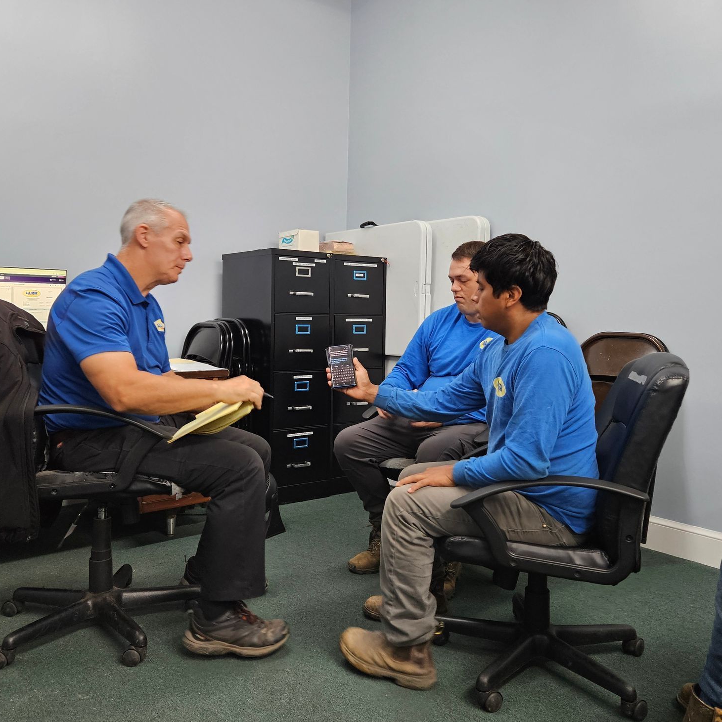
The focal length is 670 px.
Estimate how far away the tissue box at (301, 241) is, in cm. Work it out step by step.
Endpoints: (278, 237), (319, 241)
Real size ≈ 22.4 cm
Apparent size = √((319 − 278)² + (241 − 237)²) = 41 px
Depth = focal length × real size ÷ apparent size = 670 × 22.4 ÷ 41 = 366.0 cm
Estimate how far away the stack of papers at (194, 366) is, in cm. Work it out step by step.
Endpoints: (170, 369), (226, 369)
Real size ≈ 23.4 cm
Apparent size = 226 − 170 = 56 px
Depth = focal length × real size ÷ apparent size = 670 × 23.4 ÷ 56 = 280.0 cm
